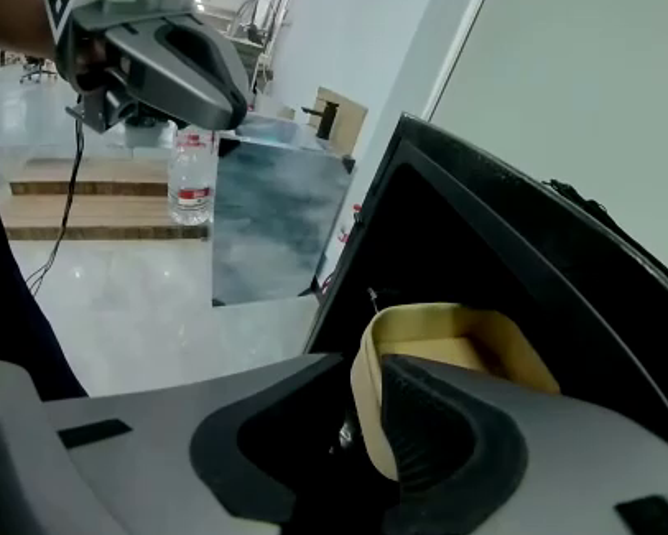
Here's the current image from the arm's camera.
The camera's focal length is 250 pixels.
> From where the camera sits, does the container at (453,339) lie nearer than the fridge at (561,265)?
no
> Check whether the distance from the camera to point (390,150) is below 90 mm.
no
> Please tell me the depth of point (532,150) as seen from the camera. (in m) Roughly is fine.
Maybe 0.59 m.
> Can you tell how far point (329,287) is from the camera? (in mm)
Around 309 mm.
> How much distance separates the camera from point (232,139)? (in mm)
Somewhere near 724 mm.
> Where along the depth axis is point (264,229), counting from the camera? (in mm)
Somewhere near 1012 mm.
